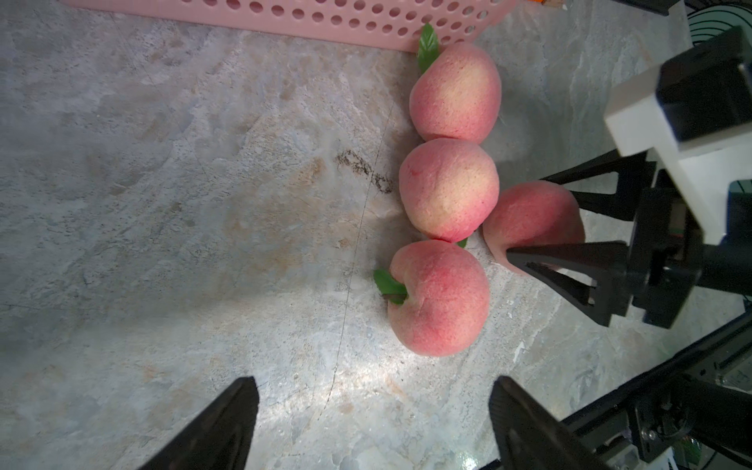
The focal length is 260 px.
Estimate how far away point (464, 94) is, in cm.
19.5
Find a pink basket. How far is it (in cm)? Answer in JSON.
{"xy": [380, 23], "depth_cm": 21.8}
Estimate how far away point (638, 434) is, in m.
0.306
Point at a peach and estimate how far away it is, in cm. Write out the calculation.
Pixel: (447, 172)
Endpoints: (412, 151), (482, 221)
Apparent size = √((482 - 412)² + (221 - 151)²) = 99 px
True size ≈ 7.3 cm
Distance = focal length × true size / apparent size = 260 × 7.3 / 99 = 19.2 cm
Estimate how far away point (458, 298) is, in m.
0.170
